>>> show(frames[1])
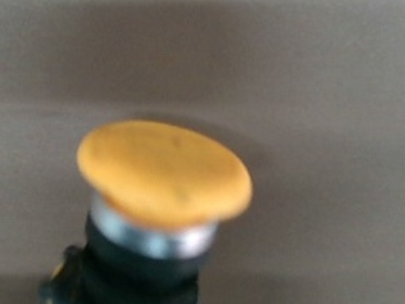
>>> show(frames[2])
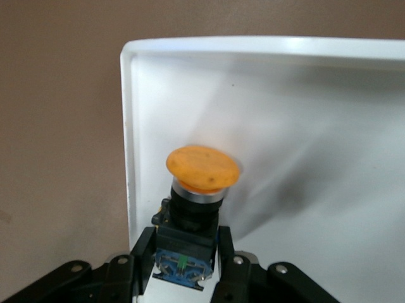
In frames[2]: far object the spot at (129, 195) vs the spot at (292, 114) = The spot at (129, 195)
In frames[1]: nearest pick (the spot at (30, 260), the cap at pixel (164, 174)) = The cap at pixel (164, 174)
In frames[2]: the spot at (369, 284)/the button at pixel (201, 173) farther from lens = The spot at (369, 284)
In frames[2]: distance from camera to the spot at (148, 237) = 0.140m
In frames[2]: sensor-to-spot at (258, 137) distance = 0.147m
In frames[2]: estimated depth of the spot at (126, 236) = 0.451m
